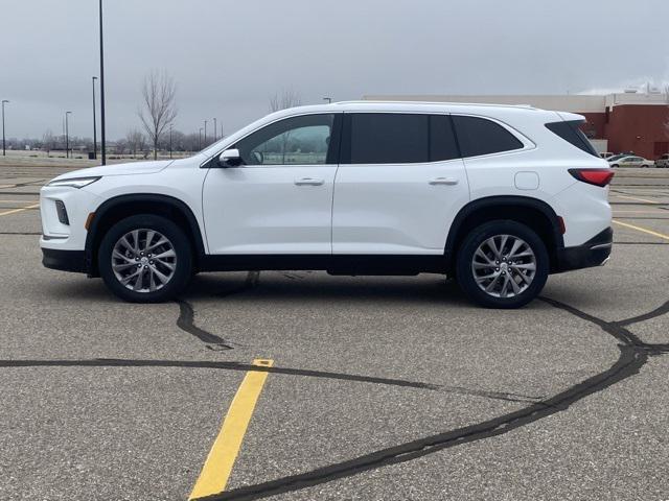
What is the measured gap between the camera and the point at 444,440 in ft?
12.9

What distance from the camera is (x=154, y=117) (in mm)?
50781

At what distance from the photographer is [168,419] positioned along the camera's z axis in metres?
4.21

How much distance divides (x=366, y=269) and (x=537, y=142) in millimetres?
2022

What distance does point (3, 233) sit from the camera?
1222cm

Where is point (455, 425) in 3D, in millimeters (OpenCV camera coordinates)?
(657, 953, 4148)

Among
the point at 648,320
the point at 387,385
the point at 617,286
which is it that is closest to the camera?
the point at 387,385

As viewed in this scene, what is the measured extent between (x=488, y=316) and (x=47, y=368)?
376 cm

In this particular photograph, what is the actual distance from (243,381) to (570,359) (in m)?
2.35

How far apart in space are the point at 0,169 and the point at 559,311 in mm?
37391

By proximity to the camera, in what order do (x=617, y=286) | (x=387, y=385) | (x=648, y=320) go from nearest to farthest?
(x=387, y=385) → (x=648, y=320) → (x=617, y=286)

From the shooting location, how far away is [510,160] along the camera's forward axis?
23.5 feet

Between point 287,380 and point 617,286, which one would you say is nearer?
point 287,380

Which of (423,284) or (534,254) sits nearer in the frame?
(534,254)

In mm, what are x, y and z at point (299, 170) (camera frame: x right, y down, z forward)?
(-326, -744, 7098)

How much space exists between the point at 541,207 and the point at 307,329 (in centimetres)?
249

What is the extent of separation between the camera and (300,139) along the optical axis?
7207 millimetres

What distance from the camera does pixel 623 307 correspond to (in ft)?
24.2

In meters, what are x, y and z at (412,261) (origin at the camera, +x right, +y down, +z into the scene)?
(0.72, 0.10, 7.10)

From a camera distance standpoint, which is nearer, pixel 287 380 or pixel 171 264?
pixel 287 380

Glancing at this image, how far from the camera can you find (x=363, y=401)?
4.53 m

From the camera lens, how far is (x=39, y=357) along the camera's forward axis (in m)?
5.34

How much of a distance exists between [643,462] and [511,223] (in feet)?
12.0
